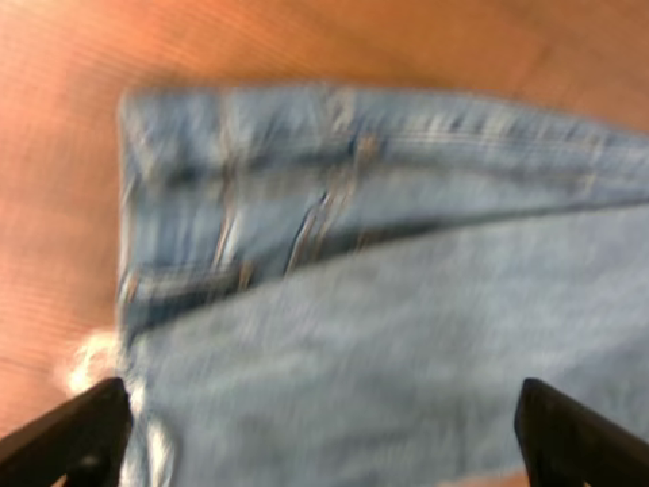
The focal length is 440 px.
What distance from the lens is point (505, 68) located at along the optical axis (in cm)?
23.0

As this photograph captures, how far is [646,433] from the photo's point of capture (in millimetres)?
367

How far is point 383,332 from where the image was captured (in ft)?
0.839

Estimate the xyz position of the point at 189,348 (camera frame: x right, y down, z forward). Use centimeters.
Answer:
(-6.8, 5.3, 22.1)

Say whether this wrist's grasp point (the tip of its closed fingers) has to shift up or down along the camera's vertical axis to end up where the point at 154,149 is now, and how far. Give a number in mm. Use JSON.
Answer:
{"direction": "up", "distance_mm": 75}

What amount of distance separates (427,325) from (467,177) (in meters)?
0.090

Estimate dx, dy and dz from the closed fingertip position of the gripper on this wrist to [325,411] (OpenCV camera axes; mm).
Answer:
(1, 65, 162)

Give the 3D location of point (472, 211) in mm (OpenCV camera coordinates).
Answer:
(85, -18, 251)

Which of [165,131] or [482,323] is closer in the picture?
[165,131]

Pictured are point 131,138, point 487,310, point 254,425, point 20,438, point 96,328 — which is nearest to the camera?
point 20,438

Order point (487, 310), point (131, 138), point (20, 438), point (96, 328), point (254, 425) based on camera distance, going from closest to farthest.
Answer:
point (20, 438), point (131, 138), point (96, 328), point (254, 425), point (487, 310)

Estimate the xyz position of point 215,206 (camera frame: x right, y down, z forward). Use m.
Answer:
(-0.051, -0.017, 0.205)

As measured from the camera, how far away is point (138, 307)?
0.691 ft

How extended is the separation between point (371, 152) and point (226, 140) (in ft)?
0.236

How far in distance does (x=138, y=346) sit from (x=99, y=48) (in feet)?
0.443

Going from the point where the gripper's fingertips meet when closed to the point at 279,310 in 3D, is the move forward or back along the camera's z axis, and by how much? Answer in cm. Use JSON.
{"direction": "forward", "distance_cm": 13.6}

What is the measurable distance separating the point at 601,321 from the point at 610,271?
1.51 inches

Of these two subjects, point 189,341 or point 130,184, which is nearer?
point 130,184

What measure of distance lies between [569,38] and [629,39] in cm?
4.2

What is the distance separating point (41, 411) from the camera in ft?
0.706

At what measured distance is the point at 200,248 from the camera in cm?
20.9

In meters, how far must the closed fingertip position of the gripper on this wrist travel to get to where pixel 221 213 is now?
0.131

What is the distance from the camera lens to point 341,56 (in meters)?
0.204

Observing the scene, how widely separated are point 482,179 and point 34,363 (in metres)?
0.248

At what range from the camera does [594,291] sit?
0.982 ft

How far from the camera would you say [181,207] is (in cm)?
20.2

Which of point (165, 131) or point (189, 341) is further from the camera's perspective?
point (189, 341)
